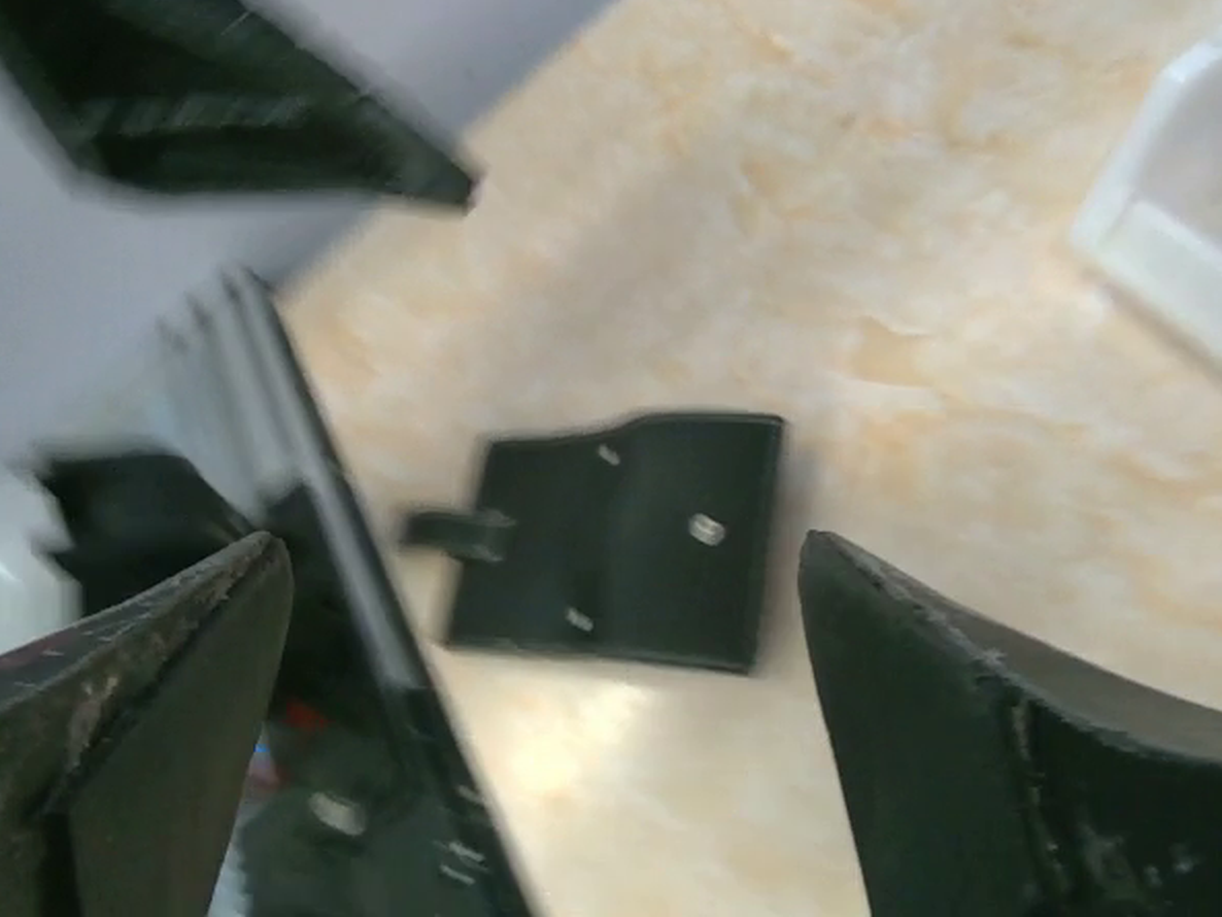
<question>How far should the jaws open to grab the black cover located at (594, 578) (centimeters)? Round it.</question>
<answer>10 cm</answer>
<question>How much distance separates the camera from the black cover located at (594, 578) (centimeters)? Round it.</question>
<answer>36 cm</answer>
